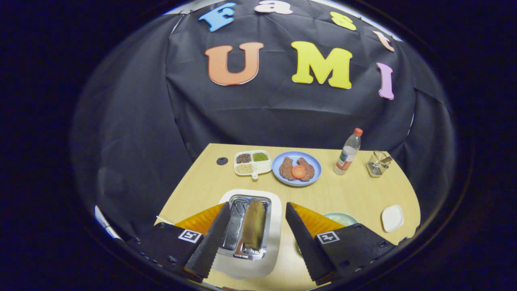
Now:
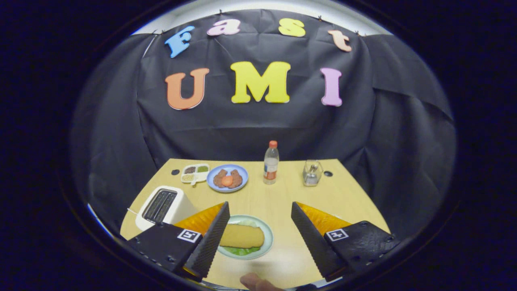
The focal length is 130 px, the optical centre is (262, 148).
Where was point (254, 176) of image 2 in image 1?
[324, 165]
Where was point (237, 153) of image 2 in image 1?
[294, 139]
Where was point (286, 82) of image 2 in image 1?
[348, 69]
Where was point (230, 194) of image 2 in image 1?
[304, 187]
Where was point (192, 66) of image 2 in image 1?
[240, 40]
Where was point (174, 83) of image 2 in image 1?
[218, 56]
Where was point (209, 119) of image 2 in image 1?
[266, 98]
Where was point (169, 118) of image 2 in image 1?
[210, 95]
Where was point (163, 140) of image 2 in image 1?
[200, 121]
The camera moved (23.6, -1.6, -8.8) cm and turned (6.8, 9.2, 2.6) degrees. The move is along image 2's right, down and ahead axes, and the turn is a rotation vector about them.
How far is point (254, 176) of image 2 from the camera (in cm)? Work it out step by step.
In image 1: (324, 165)
Lens distortion: too large to triangulate
Depth ≈ 65.6 cm
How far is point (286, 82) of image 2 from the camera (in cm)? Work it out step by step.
In image 1: (348, 69)
Lens distortion: too large to triangulate
Depth ≈ 69.8 cm
